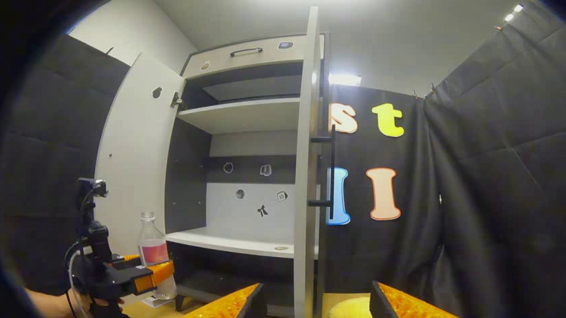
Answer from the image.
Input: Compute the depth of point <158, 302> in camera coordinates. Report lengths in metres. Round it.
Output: It's roughly 0.55 m from the lens.
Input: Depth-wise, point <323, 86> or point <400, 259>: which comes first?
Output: Should be point <323, 86>.
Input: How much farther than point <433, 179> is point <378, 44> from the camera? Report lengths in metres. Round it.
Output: Roughly 0.72 m.
